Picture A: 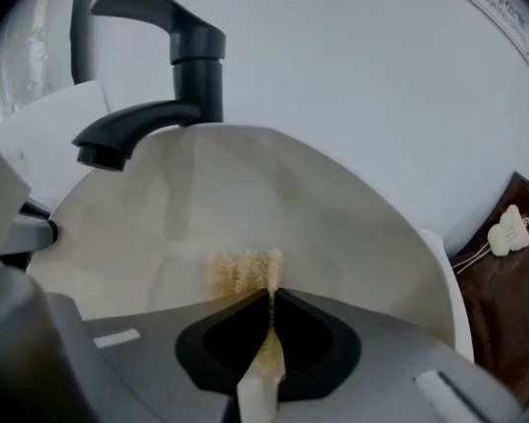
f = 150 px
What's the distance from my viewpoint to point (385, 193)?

About 17.8 cm

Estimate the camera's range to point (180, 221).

About 14.2 cm

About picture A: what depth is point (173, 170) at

About 12.5 cm

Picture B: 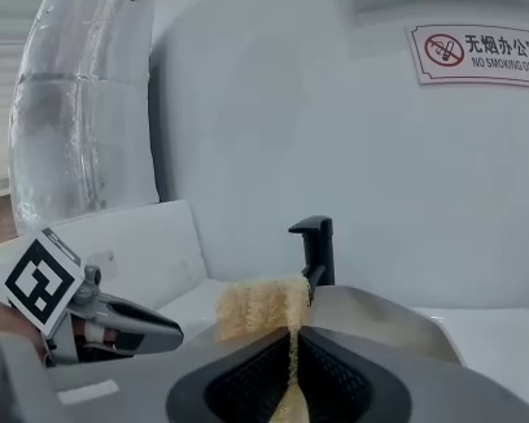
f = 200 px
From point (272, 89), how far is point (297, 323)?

About 41.1 cm

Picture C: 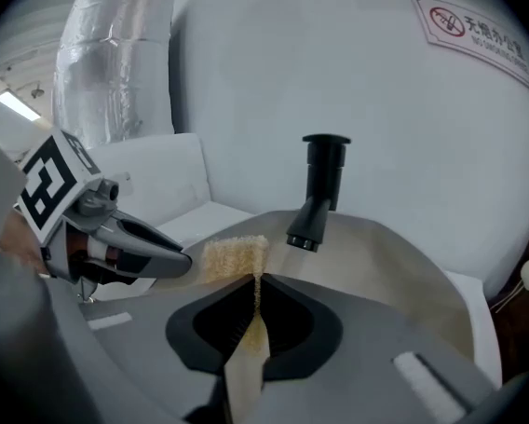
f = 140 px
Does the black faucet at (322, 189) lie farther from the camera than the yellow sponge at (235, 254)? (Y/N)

Y

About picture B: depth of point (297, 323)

About 9.7 cm

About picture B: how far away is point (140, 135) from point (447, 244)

About 73.9 cm

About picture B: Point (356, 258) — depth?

About 31.6 cm

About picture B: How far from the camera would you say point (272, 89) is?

About 36.8 cm

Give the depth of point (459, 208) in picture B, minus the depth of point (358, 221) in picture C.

7.0 cm

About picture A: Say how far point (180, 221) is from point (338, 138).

About 20.8 cm

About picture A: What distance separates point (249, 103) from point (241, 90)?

About 2.2 cm

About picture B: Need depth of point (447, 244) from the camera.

About 22.1 cm

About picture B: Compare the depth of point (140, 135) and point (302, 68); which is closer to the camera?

Point (302, 68)

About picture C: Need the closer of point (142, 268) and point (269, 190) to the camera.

Point (142, 268)

